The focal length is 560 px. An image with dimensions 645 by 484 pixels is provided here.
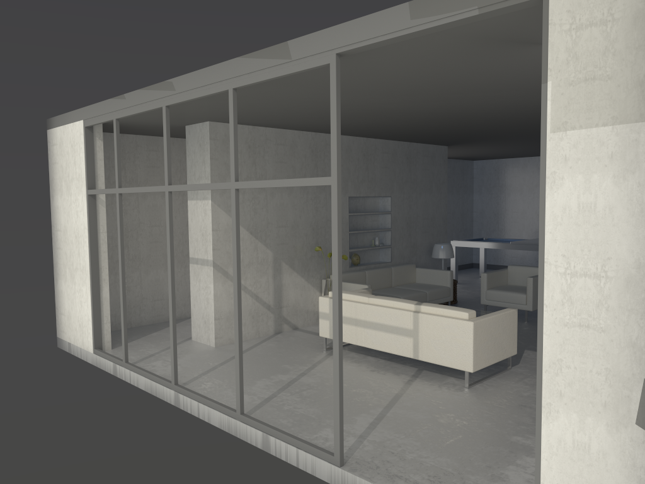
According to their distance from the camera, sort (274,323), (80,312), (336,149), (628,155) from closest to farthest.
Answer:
(628,155) → (336,149) → (80,312) → (274,323)

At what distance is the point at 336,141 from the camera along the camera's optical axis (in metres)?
3.26

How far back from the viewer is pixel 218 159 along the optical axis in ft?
20.3

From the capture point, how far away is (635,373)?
2.18 m

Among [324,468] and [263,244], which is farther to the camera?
[263,244]

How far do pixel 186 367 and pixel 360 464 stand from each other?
2586 millimetres

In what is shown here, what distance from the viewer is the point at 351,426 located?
4.02 metres

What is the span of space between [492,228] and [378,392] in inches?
348

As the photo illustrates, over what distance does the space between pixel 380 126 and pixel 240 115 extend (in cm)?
182

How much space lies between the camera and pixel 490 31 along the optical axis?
2.92 m

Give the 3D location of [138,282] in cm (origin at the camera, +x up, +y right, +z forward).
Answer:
(-53, -242, 733)

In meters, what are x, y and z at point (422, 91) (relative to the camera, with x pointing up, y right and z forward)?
(1.22, 0.81, 4.52)

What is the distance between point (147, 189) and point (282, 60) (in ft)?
6.70

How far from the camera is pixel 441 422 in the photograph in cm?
408

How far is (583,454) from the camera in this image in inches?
92.1

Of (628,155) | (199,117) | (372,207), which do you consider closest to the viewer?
(628,155)

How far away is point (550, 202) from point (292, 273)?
4.88 meters

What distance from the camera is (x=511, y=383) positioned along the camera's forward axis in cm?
492

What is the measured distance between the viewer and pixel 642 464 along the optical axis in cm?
218

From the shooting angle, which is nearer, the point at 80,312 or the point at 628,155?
the point at 628,155

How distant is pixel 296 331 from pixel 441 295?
87.0 inches

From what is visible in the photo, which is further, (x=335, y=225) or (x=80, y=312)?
(x=80, y=312)

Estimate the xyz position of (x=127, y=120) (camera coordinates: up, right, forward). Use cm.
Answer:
(129, -208, 596)
